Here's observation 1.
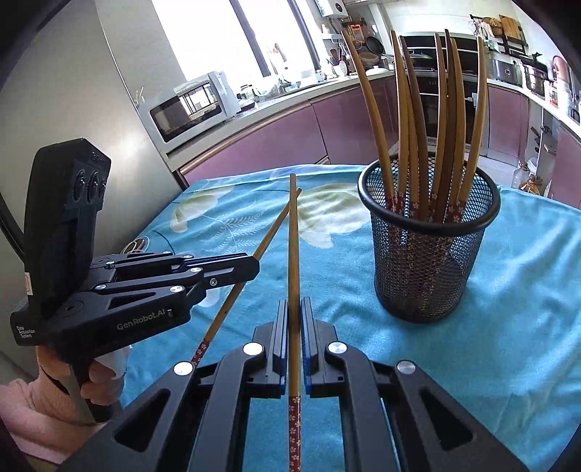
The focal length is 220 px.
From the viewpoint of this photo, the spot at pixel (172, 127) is 71 centimetres away.
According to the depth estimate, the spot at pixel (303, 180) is 34 centimetres from the camera.
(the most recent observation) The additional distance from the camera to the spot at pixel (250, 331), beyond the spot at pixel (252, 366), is 12 centimetres.
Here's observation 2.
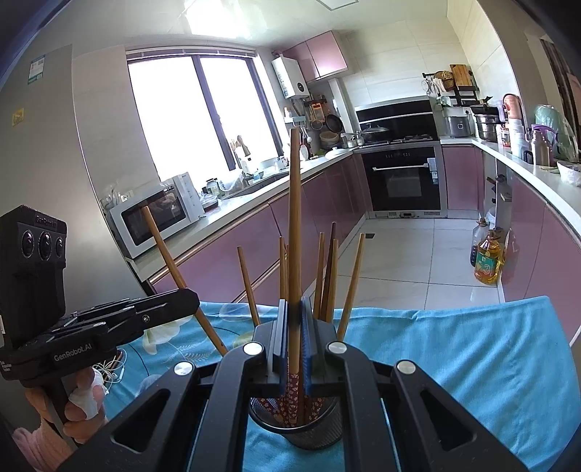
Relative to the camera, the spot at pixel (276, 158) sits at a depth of 199 centimetres.
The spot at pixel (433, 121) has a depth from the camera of 172 centimetres.
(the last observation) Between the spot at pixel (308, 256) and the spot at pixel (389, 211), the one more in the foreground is the spot at pixel (308, 256).
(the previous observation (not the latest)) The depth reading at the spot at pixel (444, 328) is 13 centimetres.
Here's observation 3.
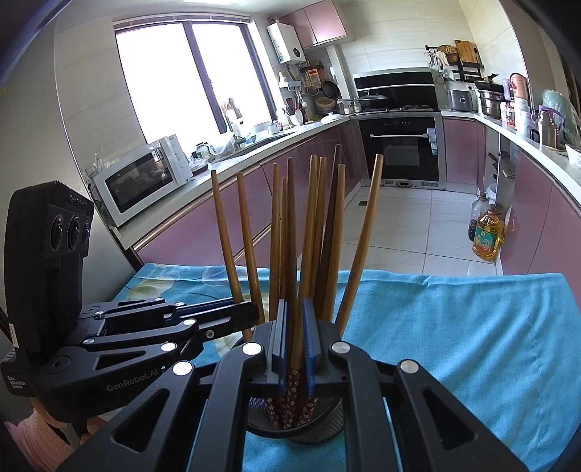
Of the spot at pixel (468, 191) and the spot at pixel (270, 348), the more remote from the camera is the spot at pixel (468, 191).
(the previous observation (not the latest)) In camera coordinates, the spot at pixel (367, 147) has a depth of 200 centimetres.
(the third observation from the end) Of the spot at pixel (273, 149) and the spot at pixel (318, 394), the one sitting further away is the spot at pixel (273, 149).
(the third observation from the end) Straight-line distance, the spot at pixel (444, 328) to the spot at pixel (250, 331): 17 centimetres.
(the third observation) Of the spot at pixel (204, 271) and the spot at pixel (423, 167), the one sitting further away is the spot at pixel (423, 167).
